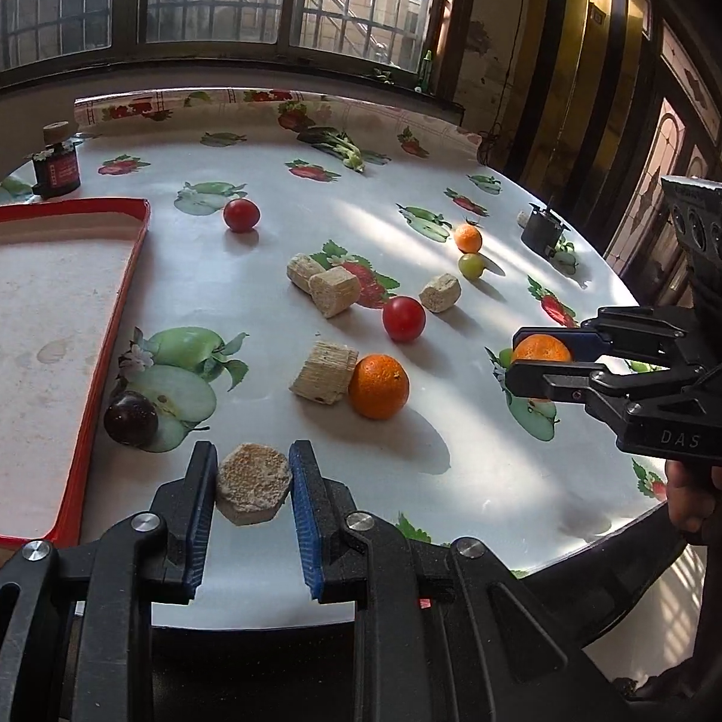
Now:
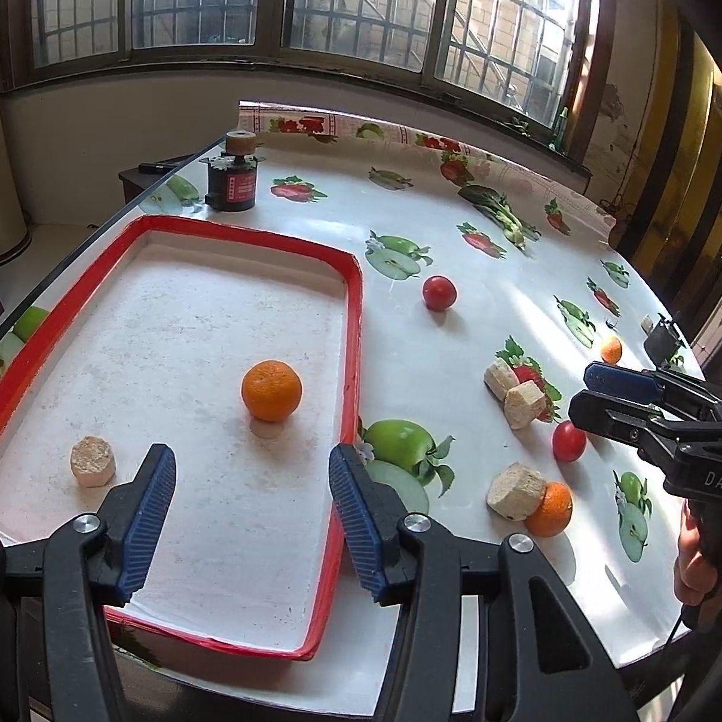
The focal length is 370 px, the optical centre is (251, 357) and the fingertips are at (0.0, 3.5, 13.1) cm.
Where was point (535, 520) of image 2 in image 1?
[355, 398]
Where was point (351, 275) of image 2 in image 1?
[143, 217]
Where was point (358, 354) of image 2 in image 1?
[138, 278]
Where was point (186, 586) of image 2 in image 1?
out of view
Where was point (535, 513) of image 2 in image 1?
[349, 388]
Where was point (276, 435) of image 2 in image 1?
[59, 359]
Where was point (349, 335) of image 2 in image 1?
[129, 263]
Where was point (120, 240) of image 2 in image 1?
out of view
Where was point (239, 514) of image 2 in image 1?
[22, 429]
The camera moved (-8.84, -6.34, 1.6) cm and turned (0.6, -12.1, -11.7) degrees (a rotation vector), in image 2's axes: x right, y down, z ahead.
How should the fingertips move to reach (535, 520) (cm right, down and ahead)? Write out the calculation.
Match in image 1: (355, 398)
Lens distortion: too large to triangulate
Depth ~ 16.4 cm
Right of the camera ~ 17.9 cm
Down from the camera ~ 10.4 cm
From the fingertips = (right, down, depth) - fingertips = (17.9, 10.4, 16.4) - (0.0, 3.5, 13.1) = (17.9, 6.9, 3.3) cm
Between the fingers? no
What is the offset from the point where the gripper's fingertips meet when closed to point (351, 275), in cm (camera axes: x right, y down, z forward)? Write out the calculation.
Match in image 1: (143, 217)
Lens distortion: too large to triangulate
Depth ~ 30.5 cm
Right of the camera ~ 8.6 cm
Down from the camera ~ -7.1 cm
From the fingertips = (right, down, depth) - fingertips = (8.6, -7.1, 30.5) - (0.0, 3.5, 13.1) = (8.6, -10.6, 17.4) cm
Between the fingers? no
